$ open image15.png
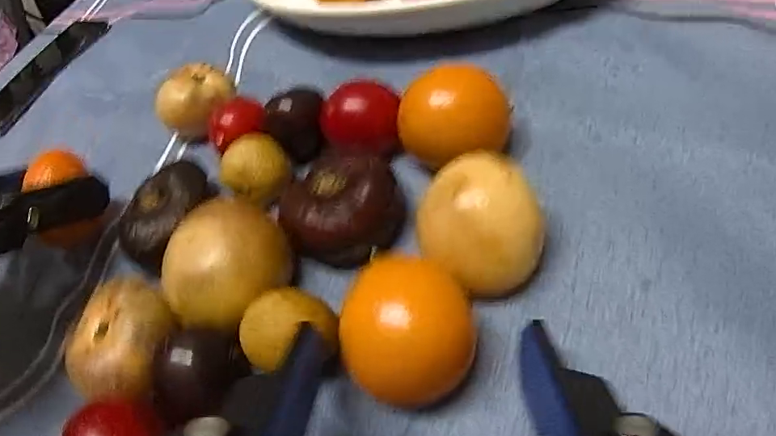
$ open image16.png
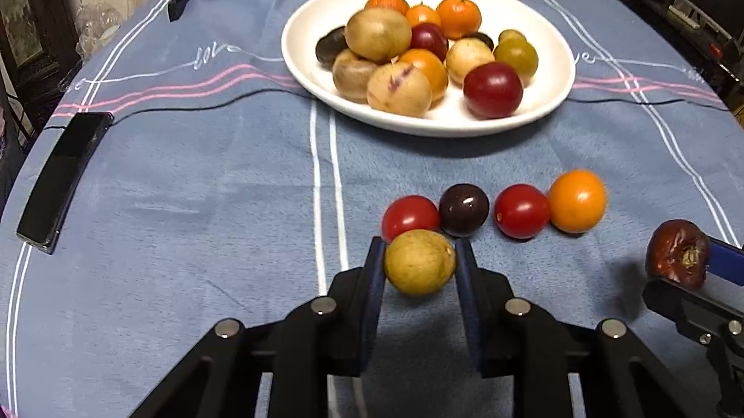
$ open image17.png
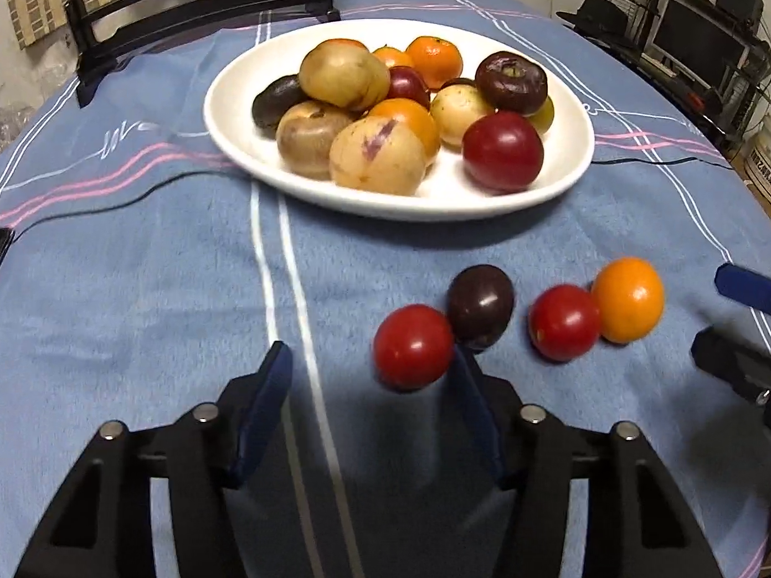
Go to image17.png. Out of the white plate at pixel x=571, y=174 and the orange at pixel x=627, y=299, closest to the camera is the orange.
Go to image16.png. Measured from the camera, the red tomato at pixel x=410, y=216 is 6.0 inches away.
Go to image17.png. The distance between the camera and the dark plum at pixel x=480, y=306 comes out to 4.3 inches.
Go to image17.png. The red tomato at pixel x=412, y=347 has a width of 1.1 inches.
